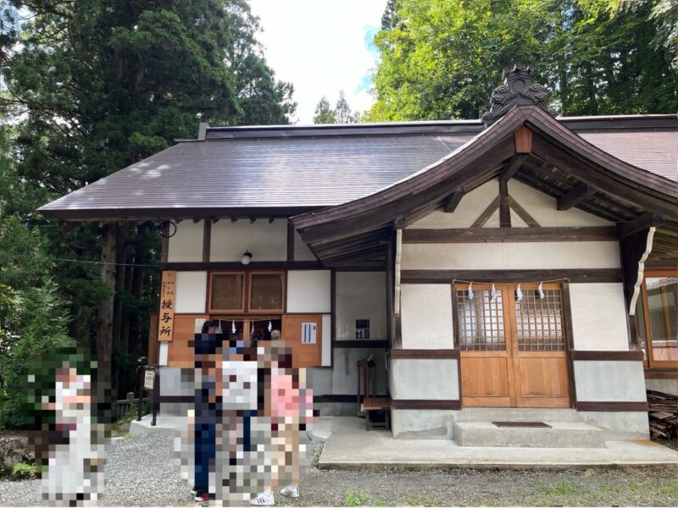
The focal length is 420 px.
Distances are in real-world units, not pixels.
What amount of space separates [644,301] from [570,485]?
16.7ft

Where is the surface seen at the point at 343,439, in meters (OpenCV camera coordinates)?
(0.06, 2.58, 5.79)

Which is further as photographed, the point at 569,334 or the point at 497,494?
the point at 569,334

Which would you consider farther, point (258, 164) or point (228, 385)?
point (258, 164)

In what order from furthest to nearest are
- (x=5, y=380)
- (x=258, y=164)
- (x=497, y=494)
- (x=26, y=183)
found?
(x=26, y=183)
(x=258, y=164)
(x=5, y=380)
(x=497, y=494)

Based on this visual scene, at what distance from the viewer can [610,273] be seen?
602 cm

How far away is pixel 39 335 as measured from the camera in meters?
7.17

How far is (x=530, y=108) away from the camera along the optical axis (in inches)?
208

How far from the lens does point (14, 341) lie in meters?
7.87

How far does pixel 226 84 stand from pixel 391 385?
11621 millimetres

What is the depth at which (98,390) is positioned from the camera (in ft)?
9.97

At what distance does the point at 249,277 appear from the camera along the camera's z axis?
7984mm

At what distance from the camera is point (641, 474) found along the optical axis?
4.63 meters

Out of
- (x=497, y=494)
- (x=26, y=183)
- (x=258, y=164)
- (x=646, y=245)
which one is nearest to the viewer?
(x=497, y=494)

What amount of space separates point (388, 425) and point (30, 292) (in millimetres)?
6768

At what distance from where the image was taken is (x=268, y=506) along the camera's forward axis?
383 cm

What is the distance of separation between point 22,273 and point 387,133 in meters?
8.73

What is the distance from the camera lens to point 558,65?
17.5 meters

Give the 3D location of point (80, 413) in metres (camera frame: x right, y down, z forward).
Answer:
(-1.85, 1.14, 2.98)

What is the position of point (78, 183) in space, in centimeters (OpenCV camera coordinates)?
(-805, -219, 1290)

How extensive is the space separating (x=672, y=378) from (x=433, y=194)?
595cm

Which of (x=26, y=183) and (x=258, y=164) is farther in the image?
(x=26, y=183)

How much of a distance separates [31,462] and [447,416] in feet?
18.8
